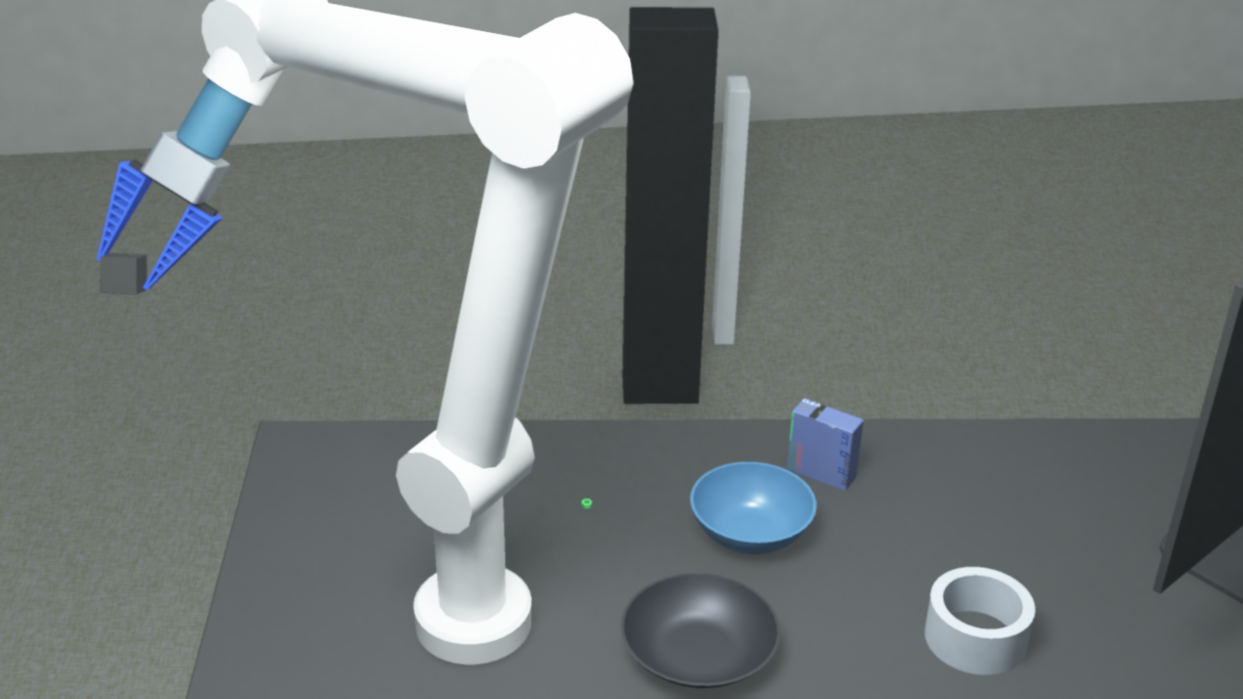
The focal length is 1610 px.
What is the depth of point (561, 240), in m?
3.73
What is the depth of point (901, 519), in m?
1.71
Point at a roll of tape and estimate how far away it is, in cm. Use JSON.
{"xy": [977, 642], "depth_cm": 150.5}
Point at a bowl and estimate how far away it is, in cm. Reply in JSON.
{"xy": [700, 630], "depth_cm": 156.4}
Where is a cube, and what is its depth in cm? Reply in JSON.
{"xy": [123, 273], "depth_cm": 160.8}
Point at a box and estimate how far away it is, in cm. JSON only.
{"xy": [824, 444], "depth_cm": 173.4}
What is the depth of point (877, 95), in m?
4.27
